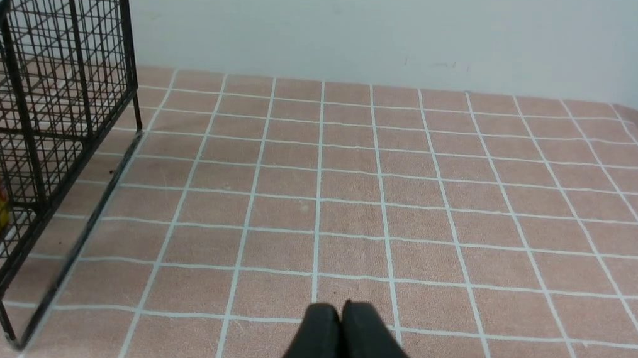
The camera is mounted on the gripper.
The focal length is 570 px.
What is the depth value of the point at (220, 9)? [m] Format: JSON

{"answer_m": 0.548}

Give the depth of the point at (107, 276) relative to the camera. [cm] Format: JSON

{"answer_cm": 34.1}

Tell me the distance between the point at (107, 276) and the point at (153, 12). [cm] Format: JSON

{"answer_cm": 30.6}

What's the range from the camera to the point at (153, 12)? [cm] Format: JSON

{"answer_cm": 55.3}

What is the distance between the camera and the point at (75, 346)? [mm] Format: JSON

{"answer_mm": 298}

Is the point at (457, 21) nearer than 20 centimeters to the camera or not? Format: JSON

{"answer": false}

